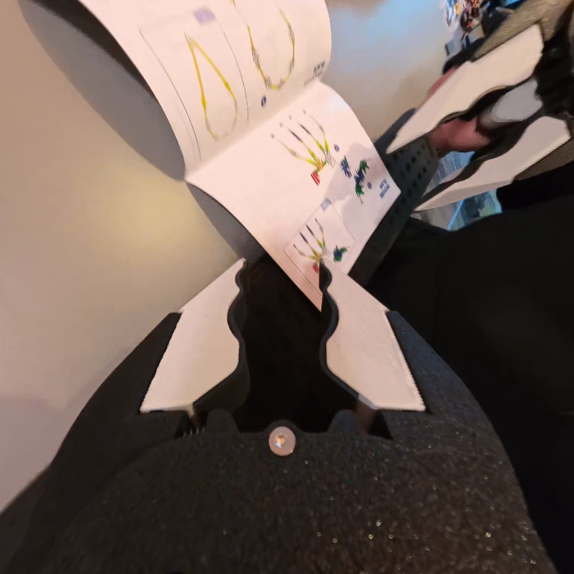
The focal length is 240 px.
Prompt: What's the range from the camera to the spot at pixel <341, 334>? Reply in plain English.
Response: I'd estimate 0.083 m.

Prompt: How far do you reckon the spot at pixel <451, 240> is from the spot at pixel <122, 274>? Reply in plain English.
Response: 0.301 m

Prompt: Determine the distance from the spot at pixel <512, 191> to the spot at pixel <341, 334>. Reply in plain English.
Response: Straight line: 0.380 m.

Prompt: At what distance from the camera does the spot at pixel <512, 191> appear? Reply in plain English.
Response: Depth: 0.310 m.

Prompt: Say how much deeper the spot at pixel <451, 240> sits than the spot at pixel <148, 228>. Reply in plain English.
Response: Roughly 0.112 m farther from the camera.

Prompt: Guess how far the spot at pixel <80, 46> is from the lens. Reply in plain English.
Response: Its depth is about 0.132 m.

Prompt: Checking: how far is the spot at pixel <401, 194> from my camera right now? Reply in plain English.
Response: It's 0.291 m away.

